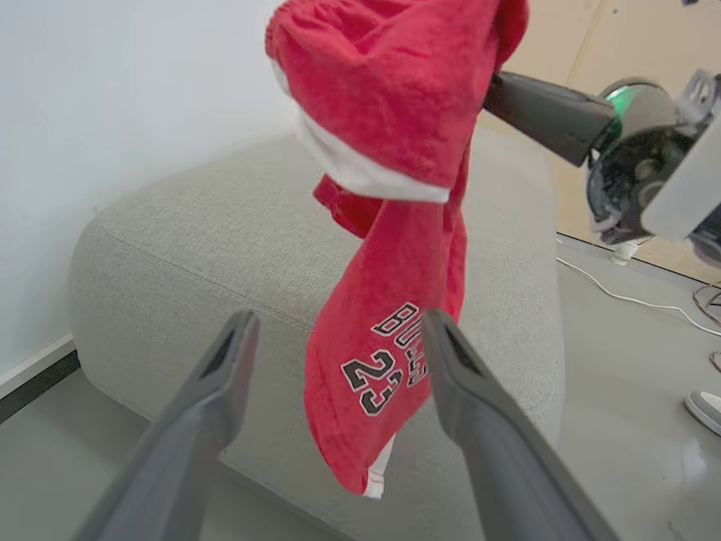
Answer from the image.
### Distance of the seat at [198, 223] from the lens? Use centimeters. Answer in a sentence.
It's 43.1 cm away.

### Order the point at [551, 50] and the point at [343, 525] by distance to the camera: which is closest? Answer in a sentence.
It's the point at [343, 525].

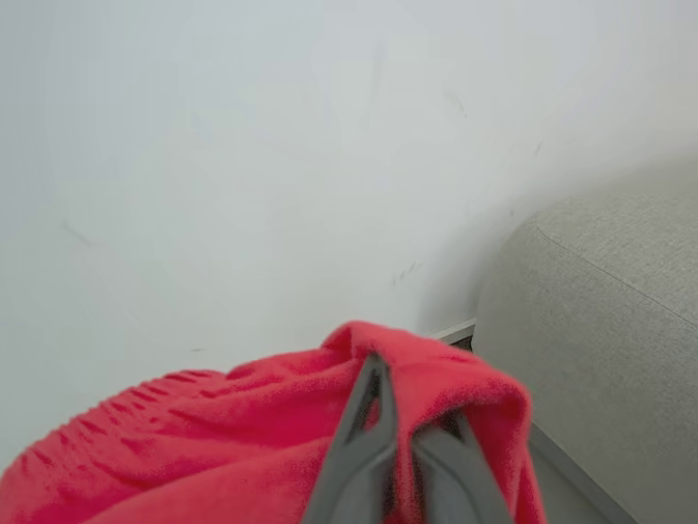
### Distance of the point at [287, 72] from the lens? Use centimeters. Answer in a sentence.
It's 53.0 cm away.

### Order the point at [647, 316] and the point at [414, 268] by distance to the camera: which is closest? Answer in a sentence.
It's the point at [647, 316].

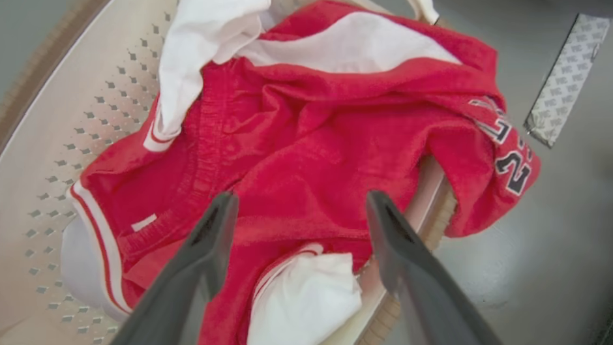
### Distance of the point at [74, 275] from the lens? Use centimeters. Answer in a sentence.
It's 23.1 cm away.

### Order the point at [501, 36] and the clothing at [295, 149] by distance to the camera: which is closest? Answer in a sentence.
It's the clothing at [295, 149].

